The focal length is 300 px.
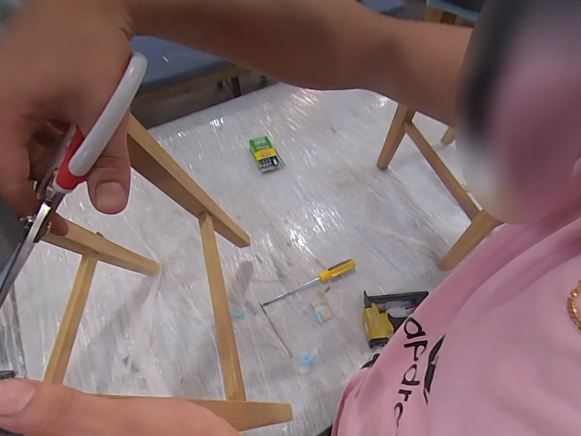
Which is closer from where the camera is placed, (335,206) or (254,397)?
(254,397)

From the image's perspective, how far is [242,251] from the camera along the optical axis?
922 mm

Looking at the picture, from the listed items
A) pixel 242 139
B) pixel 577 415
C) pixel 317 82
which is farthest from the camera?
pixel 242 139

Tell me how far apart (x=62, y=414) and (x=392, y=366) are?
0.320 meters

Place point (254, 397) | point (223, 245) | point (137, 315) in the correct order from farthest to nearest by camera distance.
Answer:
point (223, 245) → point (137, 315) → point (254, 397)

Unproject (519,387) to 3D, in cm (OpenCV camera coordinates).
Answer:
(13.5, 10.0, 17.6)

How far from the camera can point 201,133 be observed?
1.225 meters

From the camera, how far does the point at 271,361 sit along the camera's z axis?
0.755 m

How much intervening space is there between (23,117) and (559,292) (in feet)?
1.065

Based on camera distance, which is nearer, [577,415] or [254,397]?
[577,415]

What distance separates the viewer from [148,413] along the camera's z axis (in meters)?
0.174

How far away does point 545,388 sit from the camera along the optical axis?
164mm

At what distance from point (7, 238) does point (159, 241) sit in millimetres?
783

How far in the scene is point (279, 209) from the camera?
1.019 metres

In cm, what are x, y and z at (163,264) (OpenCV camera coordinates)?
(-37.8, 13.9, 89.2)

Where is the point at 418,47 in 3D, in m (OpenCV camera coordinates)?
(0.119, -0.158, 0.277)

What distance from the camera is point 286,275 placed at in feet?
2.912

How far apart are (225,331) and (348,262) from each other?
1.619 feet

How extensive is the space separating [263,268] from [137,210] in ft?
1.548

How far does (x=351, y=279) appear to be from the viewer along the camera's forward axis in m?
0.885

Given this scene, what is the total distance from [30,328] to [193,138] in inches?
31.00

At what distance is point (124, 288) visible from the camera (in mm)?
857

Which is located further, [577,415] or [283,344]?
[283,344]
